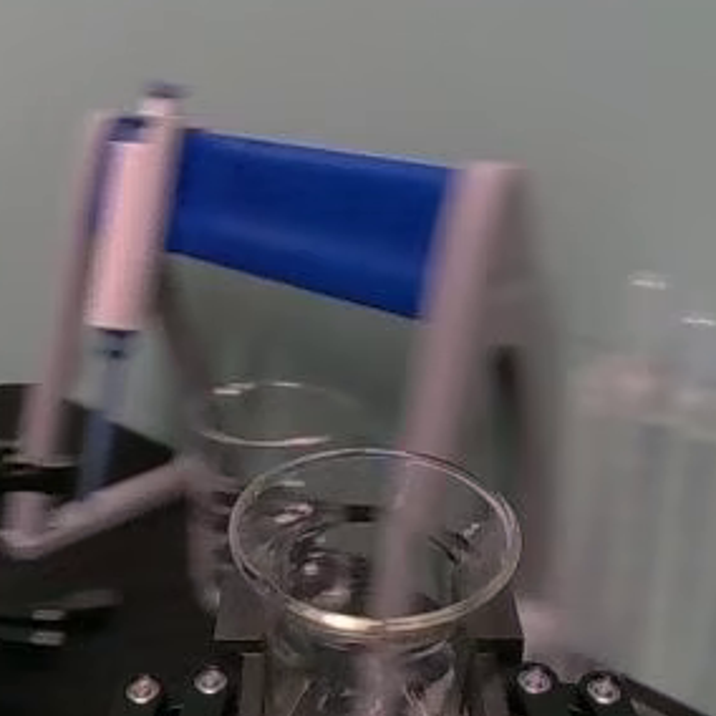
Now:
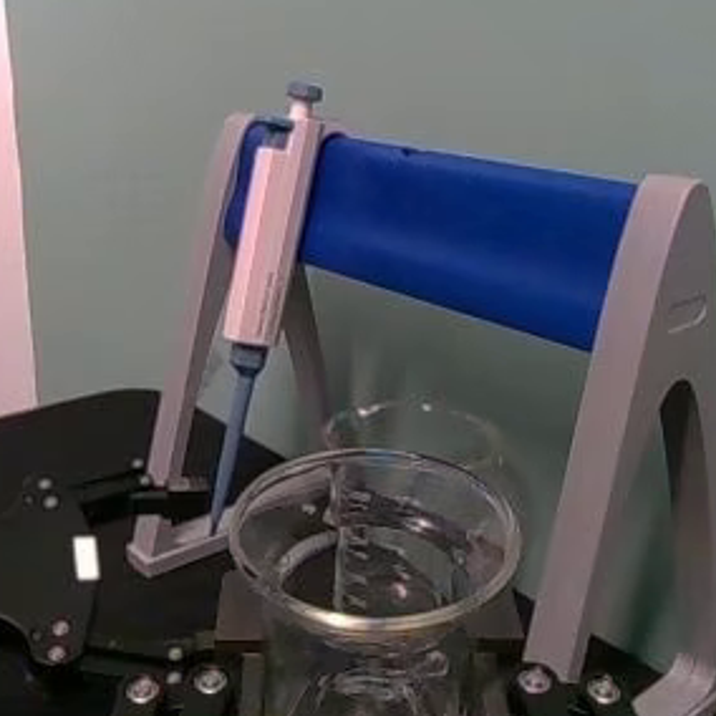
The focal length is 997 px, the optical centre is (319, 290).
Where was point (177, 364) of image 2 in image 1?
[47, 350]
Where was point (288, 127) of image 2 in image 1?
[152, 123]
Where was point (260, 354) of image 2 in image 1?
[125, 338]
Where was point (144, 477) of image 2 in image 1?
[17, 456]
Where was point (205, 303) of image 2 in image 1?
[72, 292]
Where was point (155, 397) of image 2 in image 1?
[29, 387]
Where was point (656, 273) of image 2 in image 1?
[479, 249]
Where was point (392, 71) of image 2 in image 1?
[249, 67]
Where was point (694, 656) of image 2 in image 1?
[534, 596]
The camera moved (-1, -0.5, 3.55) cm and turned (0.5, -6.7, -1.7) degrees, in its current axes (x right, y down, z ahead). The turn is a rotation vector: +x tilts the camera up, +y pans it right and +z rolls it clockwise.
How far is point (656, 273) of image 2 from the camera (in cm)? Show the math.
In image 1: (479, 249)
Lens distortion: small
Without the rotation = (479, 249) rotated by (-0.5, 6.7, 1.7) degrees = (602, 263)
Disparity in x = 602 - 656 = -54 px
Pixels from centre = 602 - 319 = 283 px
Depth = (focal length * move right - pixels from centre * move ahead) / disparity = (997 * (-1) - 283 * 3.55) / (-54) = (-997 - 1004.65) / (-54) = -2001.65 / (-54) = 37.1 cm
